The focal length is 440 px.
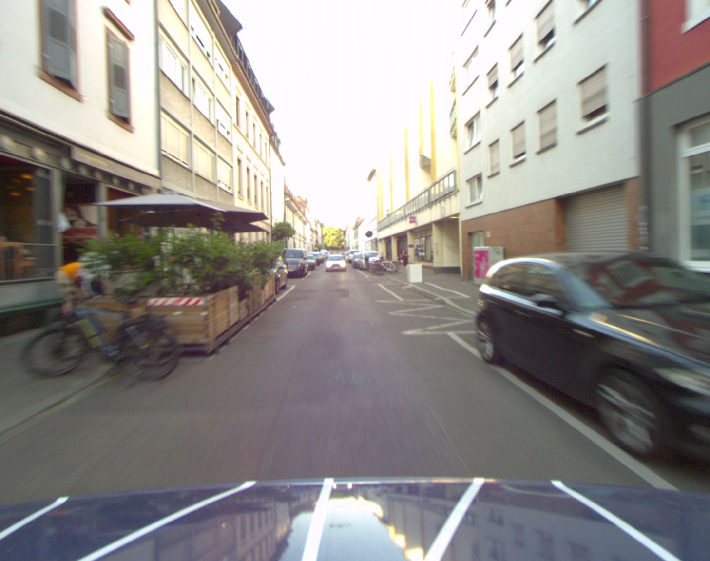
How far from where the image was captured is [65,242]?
10.3 meters

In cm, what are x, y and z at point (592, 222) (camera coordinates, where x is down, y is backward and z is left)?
(-142, -1104, -571)

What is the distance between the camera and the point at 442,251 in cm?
2659

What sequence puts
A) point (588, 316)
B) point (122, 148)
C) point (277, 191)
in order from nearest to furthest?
point (588, 316), point (122, 148), point (277, 191)

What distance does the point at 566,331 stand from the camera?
403cm

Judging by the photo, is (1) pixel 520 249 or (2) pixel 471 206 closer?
(1) pixel 520 249

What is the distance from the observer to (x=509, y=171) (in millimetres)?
14993

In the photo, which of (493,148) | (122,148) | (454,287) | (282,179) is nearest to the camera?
(122,148)

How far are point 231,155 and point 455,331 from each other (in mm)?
19020

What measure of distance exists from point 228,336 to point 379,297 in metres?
8.82

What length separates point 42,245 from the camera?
27.3 feet

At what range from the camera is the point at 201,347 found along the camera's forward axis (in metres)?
6.48

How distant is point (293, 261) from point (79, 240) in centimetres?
1724

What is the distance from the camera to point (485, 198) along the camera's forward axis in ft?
57.3

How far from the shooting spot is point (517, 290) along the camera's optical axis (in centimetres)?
588

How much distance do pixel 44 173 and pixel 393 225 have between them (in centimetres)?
3643

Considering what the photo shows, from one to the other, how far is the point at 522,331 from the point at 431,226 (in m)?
26.5

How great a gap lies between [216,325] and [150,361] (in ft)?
6.03

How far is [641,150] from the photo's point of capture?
333 inches

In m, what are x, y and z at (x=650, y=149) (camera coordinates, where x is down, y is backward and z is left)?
(-2.39, -8.29, -5.35)

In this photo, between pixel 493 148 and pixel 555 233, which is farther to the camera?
pixel 493 148

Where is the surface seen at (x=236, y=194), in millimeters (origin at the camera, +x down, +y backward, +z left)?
(-4995, -24995, 6907)

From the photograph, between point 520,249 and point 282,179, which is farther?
point 282,179
